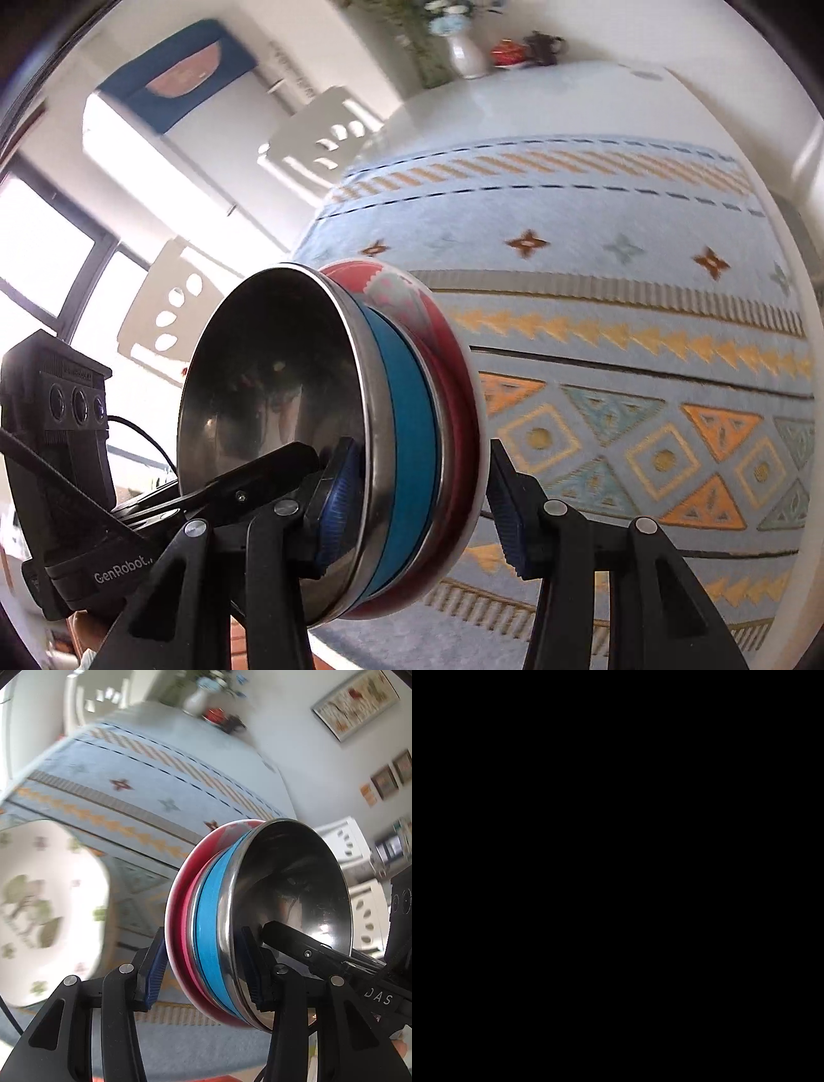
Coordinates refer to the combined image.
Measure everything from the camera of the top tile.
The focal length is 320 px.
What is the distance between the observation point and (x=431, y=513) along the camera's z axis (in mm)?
85

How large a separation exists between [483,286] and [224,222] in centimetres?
106.7

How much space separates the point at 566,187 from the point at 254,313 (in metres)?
0.362

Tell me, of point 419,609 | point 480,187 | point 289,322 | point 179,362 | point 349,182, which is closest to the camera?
point 289,322

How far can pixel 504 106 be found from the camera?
0.454 metres

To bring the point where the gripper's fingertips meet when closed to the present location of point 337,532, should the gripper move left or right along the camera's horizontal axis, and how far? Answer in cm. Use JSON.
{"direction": "left", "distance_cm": 2.3}

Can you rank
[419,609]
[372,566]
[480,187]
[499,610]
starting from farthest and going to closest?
[480,187], [419,609], [499,610], [372,566]

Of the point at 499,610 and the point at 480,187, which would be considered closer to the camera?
the point at 499,610

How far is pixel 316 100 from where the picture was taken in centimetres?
55.4

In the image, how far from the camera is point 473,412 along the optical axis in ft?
0.305

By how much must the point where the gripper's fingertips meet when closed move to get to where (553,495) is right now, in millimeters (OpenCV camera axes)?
(96, 55, 69)

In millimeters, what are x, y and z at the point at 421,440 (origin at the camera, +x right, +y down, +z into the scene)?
(2, 20, 84)

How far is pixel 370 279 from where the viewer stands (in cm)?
12.1

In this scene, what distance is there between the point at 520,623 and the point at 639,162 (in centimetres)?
50.9

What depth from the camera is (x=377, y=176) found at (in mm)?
500

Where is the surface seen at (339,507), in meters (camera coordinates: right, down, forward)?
(-0.023, 0.041, 0.084)

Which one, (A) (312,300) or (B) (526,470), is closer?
(A) (312,300)

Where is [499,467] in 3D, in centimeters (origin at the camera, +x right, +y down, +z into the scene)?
(2.6, 3.2, 9.4)

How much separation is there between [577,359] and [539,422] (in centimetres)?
5.9

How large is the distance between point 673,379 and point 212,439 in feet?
0.984

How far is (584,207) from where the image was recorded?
28.3 centimetres

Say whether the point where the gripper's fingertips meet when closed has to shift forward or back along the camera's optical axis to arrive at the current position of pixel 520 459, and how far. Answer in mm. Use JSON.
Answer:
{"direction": "forward", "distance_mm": 91}

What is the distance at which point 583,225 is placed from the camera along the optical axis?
27.5 centimetres

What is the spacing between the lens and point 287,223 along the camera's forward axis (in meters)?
1.106

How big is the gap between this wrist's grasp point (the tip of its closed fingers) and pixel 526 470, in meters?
0.123

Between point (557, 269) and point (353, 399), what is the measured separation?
23.5cm

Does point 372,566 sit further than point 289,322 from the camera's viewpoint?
No
